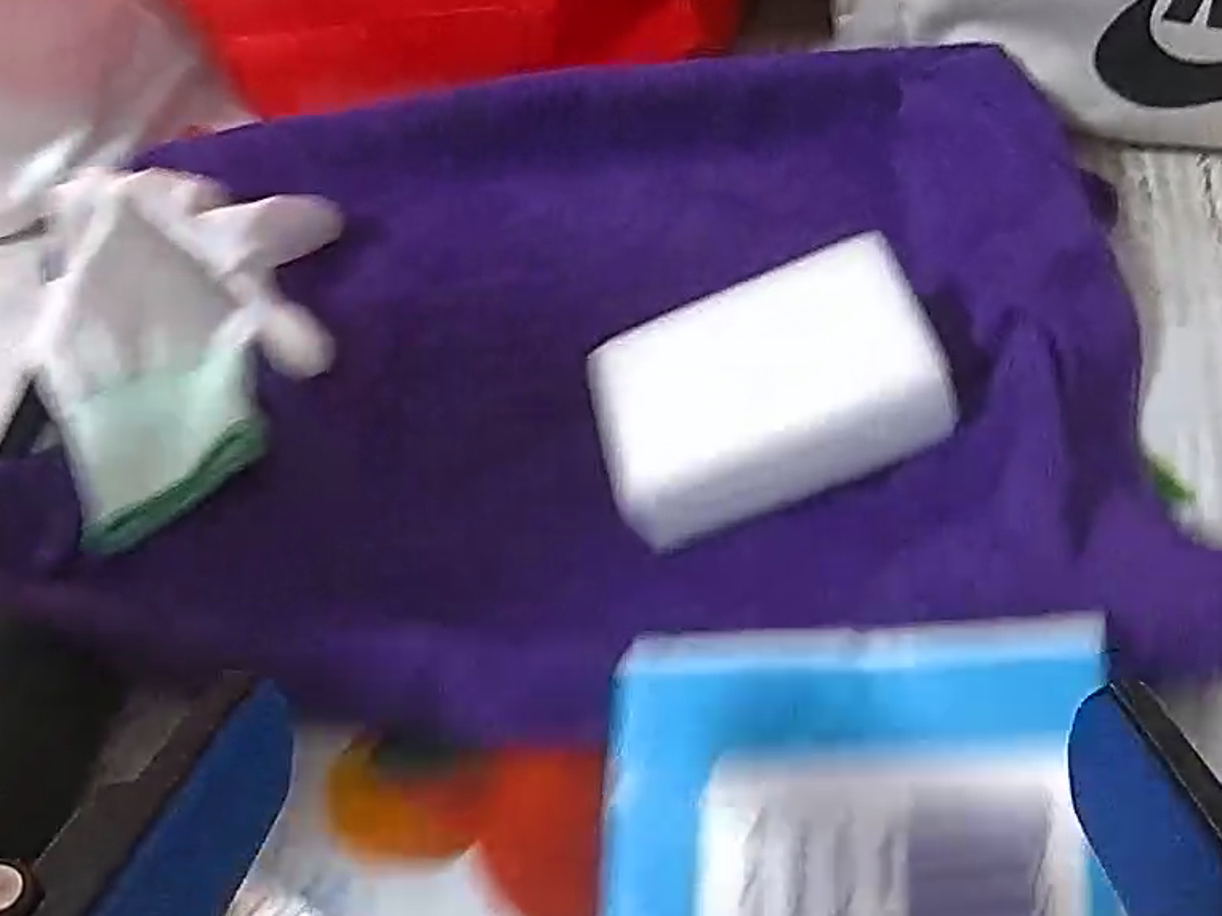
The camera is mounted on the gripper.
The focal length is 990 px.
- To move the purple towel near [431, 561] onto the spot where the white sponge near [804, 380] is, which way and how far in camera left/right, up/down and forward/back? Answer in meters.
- right: 0.097m, up: 0.048m, back: 0.034m
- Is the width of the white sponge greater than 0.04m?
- yep
